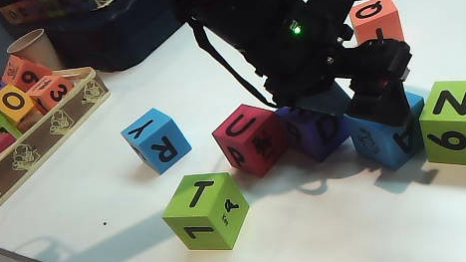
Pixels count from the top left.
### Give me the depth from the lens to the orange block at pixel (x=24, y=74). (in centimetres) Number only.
78.0

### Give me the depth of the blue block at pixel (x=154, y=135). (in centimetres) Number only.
51.7

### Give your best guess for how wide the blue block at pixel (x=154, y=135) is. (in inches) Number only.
2.1

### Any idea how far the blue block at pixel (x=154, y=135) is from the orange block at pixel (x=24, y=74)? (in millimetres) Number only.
415

